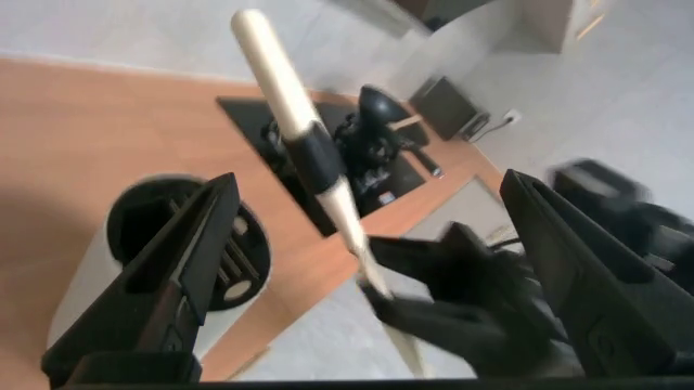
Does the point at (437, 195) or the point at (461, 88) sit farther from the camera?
The point at (461, 88).
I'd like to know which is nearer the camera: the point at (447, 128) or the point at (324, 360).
The point at (324, 360).
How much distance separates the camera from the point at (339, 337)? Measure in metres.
1.66 meters.
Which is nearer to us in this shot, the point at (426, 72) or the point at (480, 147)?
The point at (426, 72).
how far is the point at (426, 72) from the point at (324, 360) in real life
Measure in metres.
1.44 meters.
